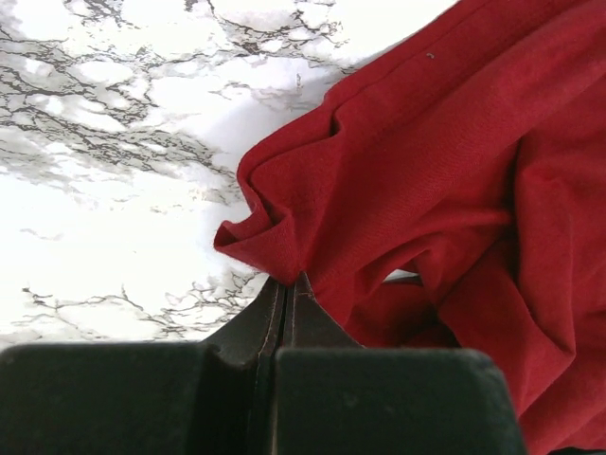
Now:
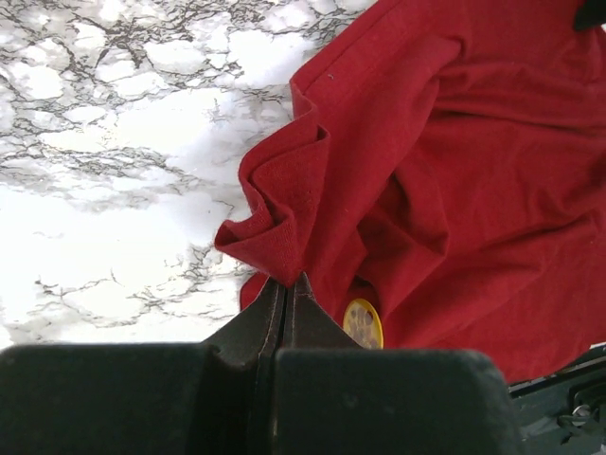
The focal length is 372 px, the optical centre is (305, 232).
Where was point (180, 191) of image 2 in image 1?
[226, 201]
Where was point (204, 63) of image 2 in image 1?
[292, 16]
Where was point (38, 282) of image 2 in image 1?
[26, 289]
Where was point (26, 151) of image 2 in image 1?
[12, 117]
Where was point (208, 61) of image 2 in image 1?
[300, 14]
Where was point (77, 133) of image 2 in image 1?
[87, 100]
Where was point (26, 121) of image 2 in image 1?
[13, 74]
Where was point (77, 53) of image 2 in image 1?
out of view
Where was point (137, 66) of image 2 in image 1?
[189, 7]
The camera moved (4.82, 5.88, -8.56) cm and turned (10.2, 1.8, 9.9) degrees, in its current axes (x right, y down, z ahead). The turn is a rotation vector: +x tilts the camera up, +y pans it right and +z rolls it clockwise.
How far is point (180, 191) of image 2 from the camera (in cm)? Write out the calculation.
Match in image 1: (226, 201)
Lens distortion: small
Corrected for the turn = (226, 201) rotated by (-10.2, -1.8, -9.9) degrees = (215, 282)
Parallax in y = 282 - 191 = 91 px
Pixels from centre = 282 - 232 = 50 px
Depth = (focal length * move down - pixels from centre * move ahead) / parallax = (372 * 5.88 - 50 * (-8.56)) / 91 = (2187.36 - (-428)) / 91 = 2615.36 / 91 = 28.7 cm
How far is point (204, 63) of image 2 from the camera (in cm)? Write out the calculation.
Match in image 1: (292, 16)
Lens distortion: small
Corrected for the turn = (292, 16) rotated by (-10.2, -1.8, -9.9) degrees = (253, 102)
Parallax in x = 253 - 204 = 49 px
Pixels from centre = 253 - 305 = -52 px
Depth = (focal length * move right - pixels from centre * move ahead) / parallax = (372 * 4.82 - (-52) * (-8.56)) / 49 = (1793.04 - 445.12) / 49 = 1347.92 / 49 = 27.5 cm
